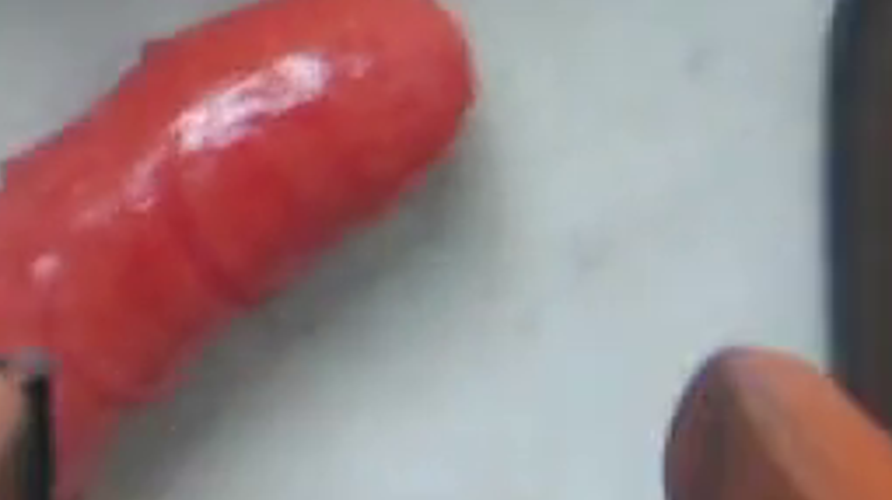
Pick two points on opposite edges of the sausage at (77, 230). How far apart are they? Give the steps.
Real size ≈ 2.6 cm
Endpoints: (12, 159), (192, 354)
Apparent size = √((192 - 12)² + (354 - 159)²) = 265 px
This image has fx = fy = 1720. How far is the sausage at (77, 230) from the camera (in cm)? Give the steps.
Distance from the camera = focal length × real size / apparent size = 1720 × 2.6 / 265 = 16.9 cm
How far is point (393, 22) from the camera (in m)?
0.170
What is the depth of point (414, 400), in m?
0.192
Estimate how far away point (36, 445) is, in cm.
10.8
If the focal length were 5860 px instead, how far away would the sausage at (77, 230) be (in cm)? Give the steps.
Distance from the camera = focal length × real size / apparent size = 5860 × 2.6 / 265 = 57.5 cm
